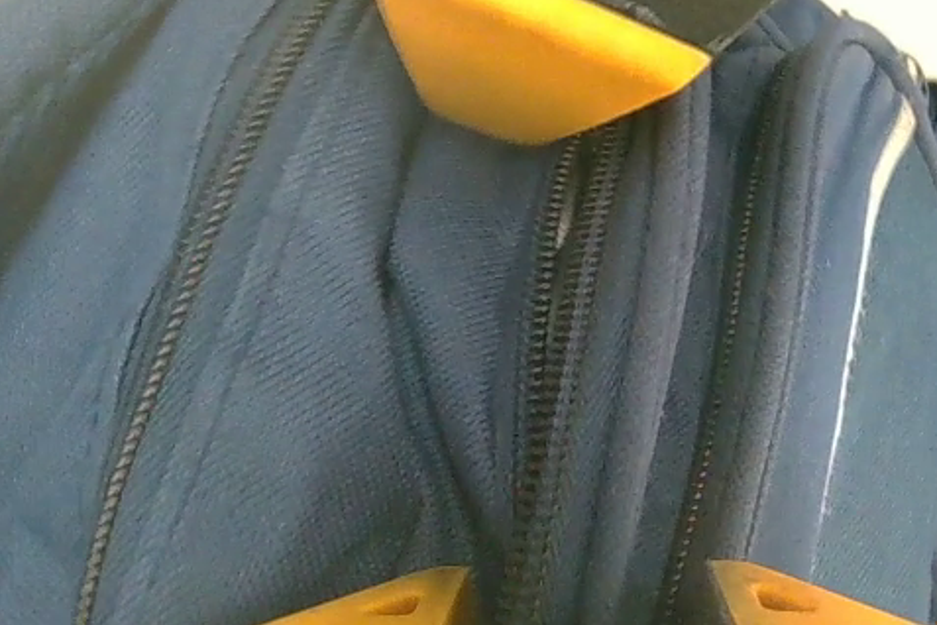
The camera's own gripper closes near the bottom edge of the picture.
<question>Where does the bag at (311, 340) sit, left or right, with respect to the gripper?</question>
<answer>left</answer>
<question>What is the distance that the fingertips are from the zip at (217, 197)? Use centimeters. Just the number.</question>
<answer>6.7</answer>
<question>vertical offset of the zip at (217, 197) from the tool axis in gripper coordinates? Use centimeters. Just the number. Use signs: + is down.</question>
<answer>-4.3</answer>
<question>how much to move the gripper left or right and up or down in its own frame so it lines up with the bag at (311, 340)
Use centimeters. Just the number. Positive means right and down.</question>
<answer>[-3.4, -2.8]</answer>
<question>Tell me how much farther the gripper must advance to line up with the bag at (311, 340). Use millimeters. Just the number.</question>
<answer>14</answer>
